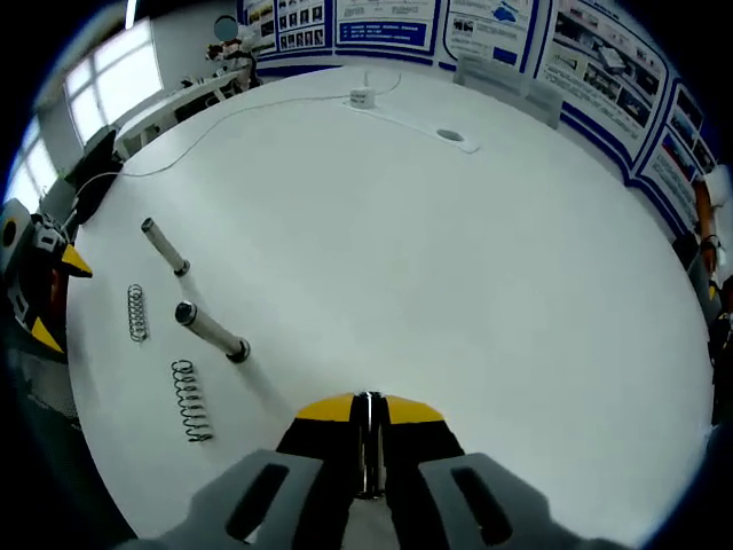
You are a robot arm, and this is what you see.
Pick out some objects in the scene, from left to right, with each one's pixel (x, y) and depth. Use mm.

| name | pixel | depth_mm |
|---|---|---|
| metal rod | [188, 314] | 80 |
| metal coil spring | [192, 411] | 105 |
| small white box | [364, 97] | 316 |

